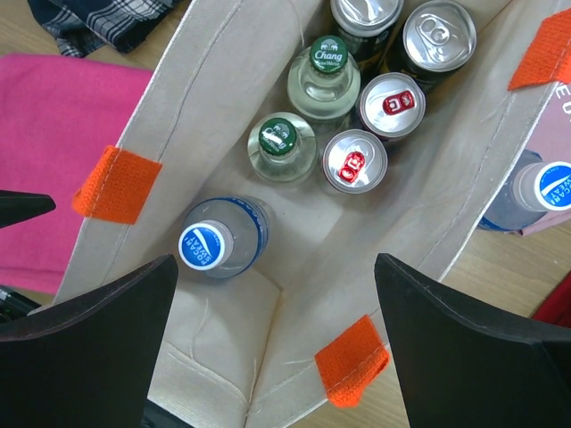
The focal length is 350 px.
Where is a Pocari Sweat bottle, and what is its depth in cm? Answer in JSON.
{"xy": [223, 240], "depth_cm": 21.5}
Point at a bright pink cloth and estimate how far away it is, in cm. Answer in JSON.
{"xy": [66, 107], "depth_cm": 39.8}
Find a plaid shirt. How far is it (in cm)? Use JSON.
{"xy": [82, 26], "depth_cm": 40.6}
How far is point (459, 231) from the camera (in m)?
0.18
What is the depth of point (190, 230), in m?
0.21
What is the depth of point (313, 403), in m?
0.18
